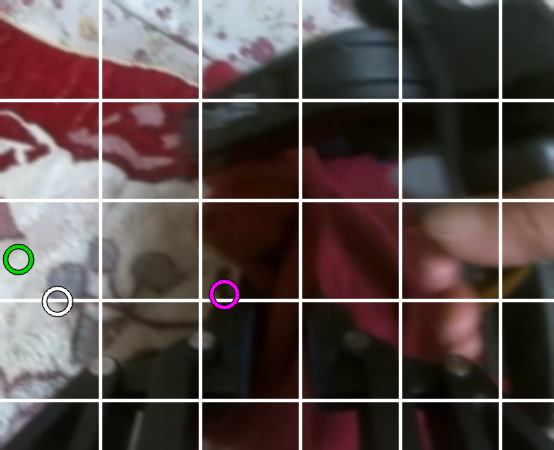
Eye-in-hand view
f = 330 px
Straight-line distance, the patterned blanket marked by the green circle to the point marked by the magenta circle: 12cm.
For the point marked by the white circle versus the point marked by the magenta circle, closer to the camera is the point marked by the white circle.
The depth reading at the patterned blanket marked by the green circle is 14cm.
